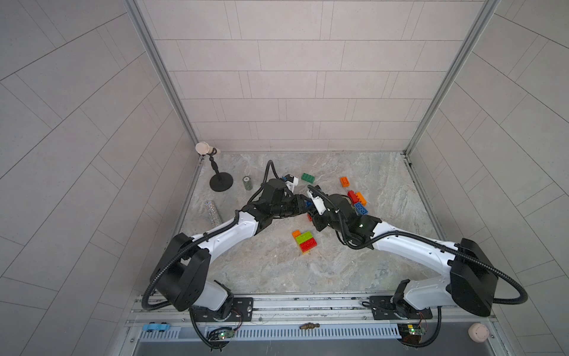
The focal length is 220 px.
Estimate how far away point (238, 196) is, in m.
1.03
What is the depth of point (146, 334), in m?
0.69
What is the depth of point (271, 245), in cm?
88.3
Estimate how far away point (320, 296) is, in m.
0.77
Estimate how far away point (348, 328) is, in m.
0.70
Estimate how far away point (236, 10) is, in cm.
74.6
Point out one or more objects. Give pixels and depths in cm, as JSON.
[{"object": "black microphone stand", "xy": [221, 182], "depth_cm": 106.6}, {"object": "left metal corner post", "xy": [134, 6], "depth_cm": 71.7}, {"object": "dark green lego brick", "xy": [307, 177], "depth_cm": 108.7}, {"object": "small orange lego brick", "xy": [345, 183], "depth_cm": 106.4}, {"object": "metal corner frame post", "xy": [488, 7], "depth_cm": 71.9}, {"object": "green camouflage can", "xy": [247, 180], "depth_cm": 100.7}]
